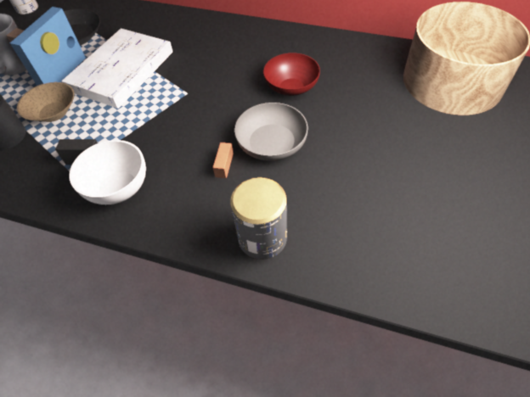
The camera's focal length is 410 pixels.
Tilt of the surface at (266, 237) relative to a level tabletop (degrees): 90°
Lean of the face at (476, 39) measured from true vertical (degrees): 0°
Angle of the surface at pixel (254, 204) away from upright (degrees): 90°
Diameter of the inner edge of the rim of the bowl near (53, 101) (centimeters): 10.1 centimetres
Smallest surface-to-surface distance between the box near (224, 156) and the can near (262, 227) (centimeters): 9.7 centimetres
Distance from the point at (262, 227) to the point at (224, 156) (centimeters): 20.5 centimetres
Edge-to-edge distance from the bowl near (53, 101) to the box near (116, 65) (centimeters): 0.8 centimetres
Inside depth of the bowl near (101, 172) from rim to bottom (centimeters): 5.0 centimetres
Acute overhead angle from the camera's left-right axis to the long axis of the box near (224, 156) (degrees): 81°
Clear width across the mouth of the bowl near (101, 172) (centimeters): 11.1 centimetres
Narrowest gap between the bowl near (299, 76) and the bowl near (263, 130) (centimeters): 3.5 centimetres
